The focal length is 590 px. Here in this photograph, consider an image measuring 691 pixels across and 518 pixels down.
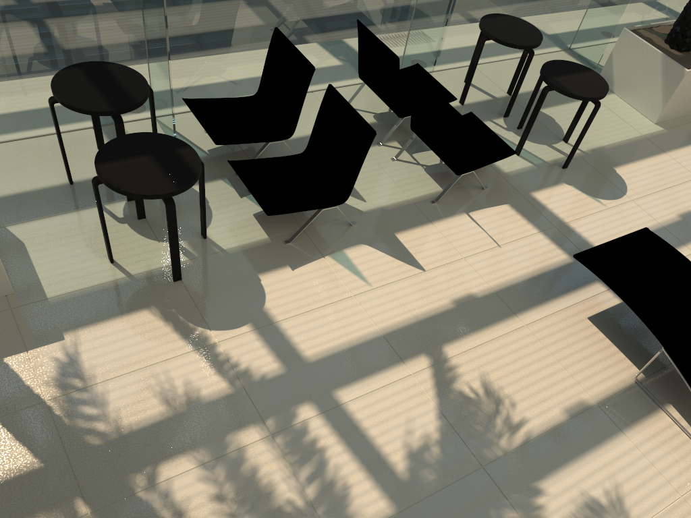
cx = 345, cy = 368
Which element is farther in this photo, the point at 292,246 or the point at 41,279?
the point at 292,246

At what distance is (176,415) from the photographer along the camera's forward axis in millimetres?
3727

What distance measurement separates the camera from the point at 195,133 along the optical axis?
547cm

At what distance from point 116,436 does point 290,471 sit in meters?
1.08

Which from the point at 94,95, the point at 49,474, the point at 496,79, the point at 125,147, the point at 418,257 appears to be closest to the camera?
the point at 49,474

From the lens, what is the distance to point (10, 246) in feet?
14.2

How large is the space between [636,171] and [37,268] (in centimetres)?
592

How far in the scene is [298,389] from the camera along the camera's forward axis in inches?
157

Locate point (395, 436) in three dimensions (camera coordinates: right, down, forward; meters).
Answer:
(0.33, 0.45, 3.90)

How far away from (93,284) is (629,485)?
3.99 metres

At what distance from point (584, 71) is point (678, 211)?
171cm

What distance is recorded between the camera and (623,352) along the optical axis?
15.4ft

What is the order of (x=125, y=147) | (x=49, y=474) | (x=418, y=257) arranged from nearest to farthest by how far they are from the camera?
(x=49, y=474) → (x=125, y=147) → (x=418, y=257)

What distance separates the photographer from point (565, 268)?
520 cm

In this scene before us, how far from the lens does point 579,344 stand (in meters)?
4.68

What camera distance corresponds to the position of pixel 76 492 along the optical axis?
3339 mm

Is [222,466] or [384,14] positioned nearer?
[222,466]

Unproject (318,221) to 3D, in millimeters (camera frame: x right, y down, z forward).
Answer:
(-234, -1257, 5031)

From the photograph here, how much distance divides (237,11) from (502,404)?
409 centimetres

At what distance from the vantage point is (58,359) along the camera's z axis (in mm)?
3826

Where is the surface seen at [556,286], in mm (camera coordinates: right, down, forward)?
(1807, -704, 5042)

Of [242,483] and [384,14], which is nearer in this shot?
[242,483]

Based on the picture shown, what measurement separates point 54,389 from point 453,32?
5750 mm
